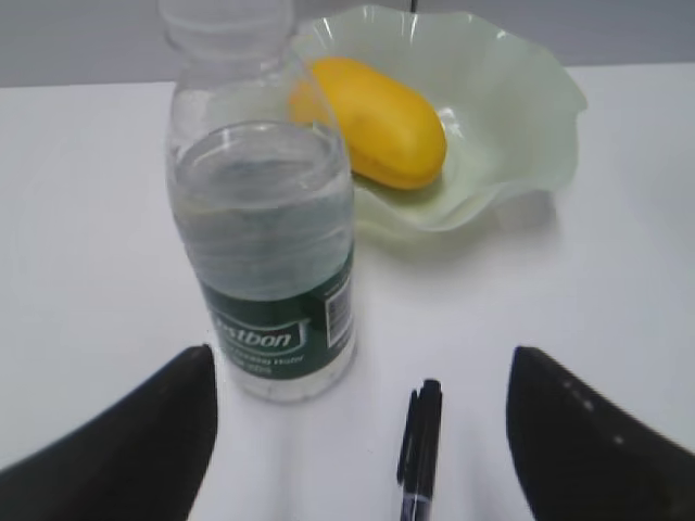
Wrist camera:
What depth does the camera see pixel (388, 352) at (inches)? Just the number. 9.5
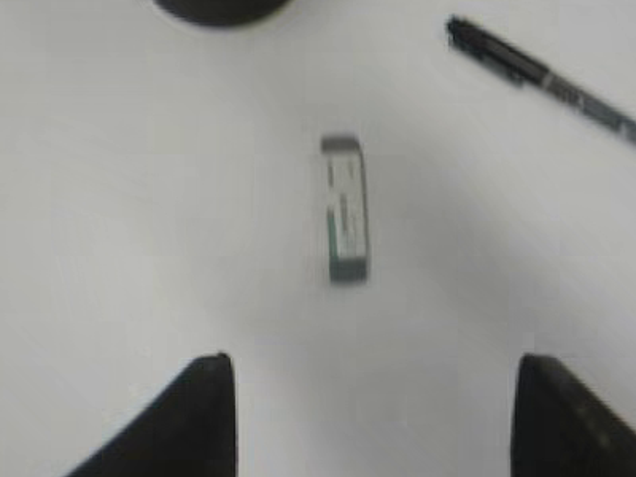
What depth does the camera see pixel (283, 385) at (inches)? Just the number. 12.7
